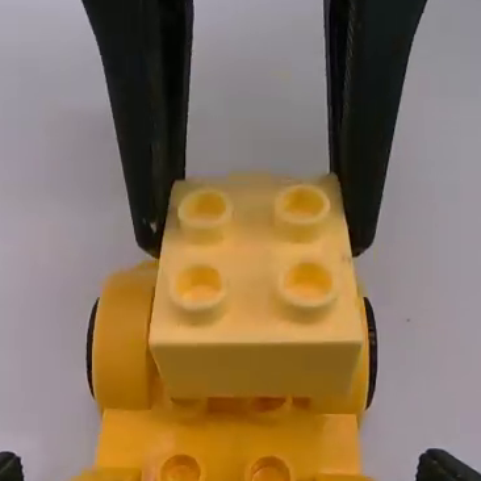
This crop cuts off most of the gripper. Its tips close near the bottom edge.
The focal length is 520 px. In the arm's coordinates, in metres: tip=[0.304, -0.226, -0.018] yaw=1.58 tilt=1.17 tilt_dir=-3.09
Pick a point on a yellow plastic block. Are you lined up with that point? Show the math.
Yellow plastic block: at (258, 316)
Spot straight below the gripper: (221, 477)
Gap right in the picture ~ 0.009 m
Gap up in the picture ~ 0.014 m
Picture right, in the arm's axes = (cos(yaw), sin(yaw)) = (cos(1.58), sin(1.58)) = (-0.009, 1.000)
Picture up, in the arm's axes = (-sin(yaw), cos(yaw)) = (-1.000, -0.009)
Move = gap right * picture right + gap up * picture up = 0.009 * (-0.009, 1.000) + 0.014 * (-1.000, -0.009) = (-0.014, 0.009) m
Target = tip + move = (0.304, -0.226) + (-0.014, 0.009) = (0.290, -0.217) m
Distance to move = sqrt((-0.014)**2 + 0.009**2) = 0.017 m
Lined up (within 0.02 m)? 0.017 < 0.02, so yes
